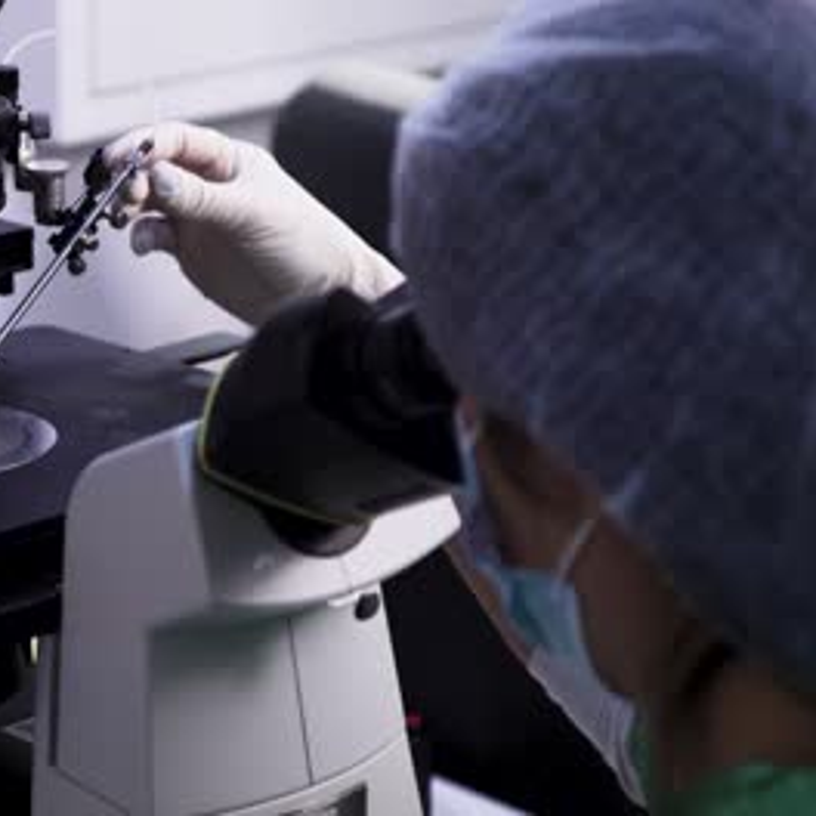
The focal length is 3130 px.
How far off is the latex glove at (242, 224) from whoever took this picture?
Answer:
It's roughly 155.7 centimetres from the lens.
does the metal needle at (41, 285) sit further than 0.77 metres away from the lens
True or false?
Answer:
True.
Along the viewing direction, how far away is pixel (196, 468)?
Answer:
Its depth is about 132.5 centimetres.
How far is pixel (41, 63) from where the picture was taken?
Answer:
I'd estimate 201.8 centimetres.
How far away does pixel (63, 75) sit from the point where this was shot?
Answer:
It's about 201.3 centimetres away.
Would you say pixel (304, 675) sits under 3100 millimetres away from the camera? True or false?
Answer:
True.
